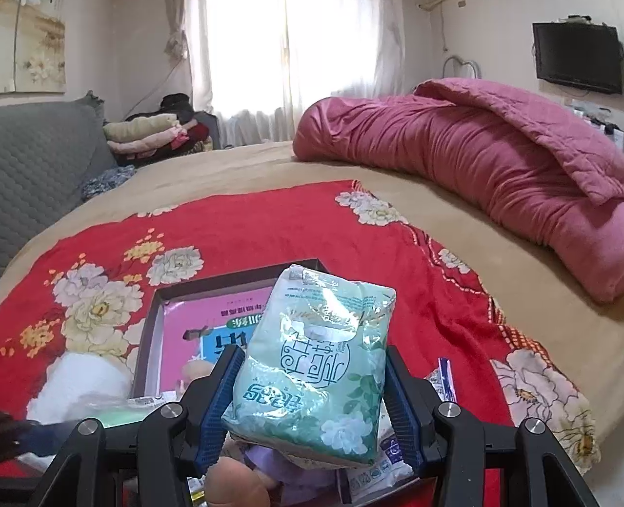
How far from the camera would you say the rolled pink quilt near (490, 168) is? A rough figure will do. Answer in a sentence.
The range from the camera to the rolled pink quilt near (490, 168) is 53cm.
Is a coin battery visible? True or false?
false
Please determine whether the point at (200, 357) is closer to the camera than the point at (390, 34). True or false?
true
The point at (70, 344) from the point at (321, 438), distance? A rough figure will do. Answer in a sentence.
The distance separating the point at (70, 344) and the point at (321, 438) is roughly 40cm.
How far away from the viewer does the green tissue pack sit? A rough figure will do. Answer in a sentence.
The green tissue pack appears at a camera distance of 9cm.
